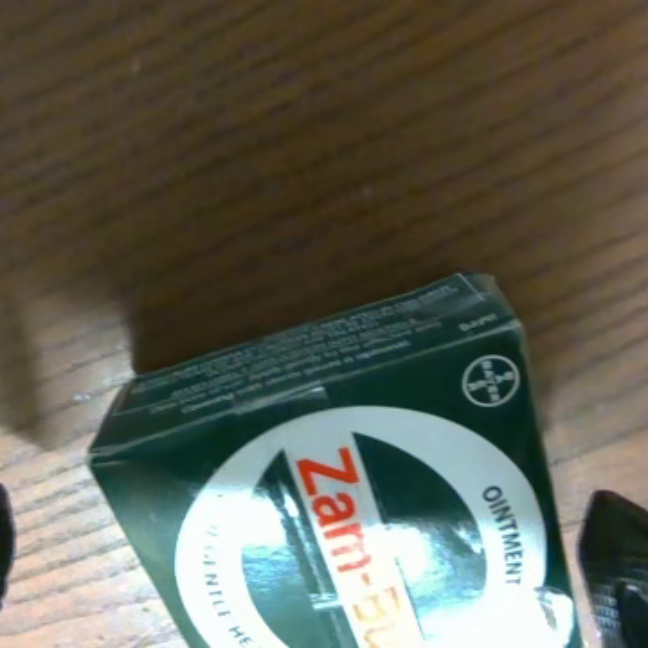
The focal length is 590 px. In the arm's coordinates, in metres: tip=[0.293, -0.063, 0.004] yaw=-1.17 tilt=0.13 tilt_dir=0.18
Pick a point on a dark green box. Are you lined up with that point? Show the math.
Dark green box: pixel (319, 461)
Going straight down, the gripper lands at: (294, 536)
Gap right in the picture: about 0.003 m
Gap up in the picture: about 0.019 m
Picture right, in the arm's axes = (cos(yaw), sin(yaw)) = (cos(-1.17), sin(-1.17)) = (0.390, -0.921)
Picture up, in the arm's axes = (-sin(yaw), cos(yaw)) = (0.921, 0.390)
Move = gap right * picture right + gap up * picture up = 0.003 * (0.390, -0.921) + 0.019 * (0.921, 0.390) = (0.019, 0.005) m
Goal = tip + move = (0.293, -0.063) + (0.019, 0.005) = (0.312, -0.058) m
Distance to move = sqrt(0.019^2 + 0.005^2) = 0.01965 m
Lined up (within 0.02 m)? 0.01965 < 0.02, so yes
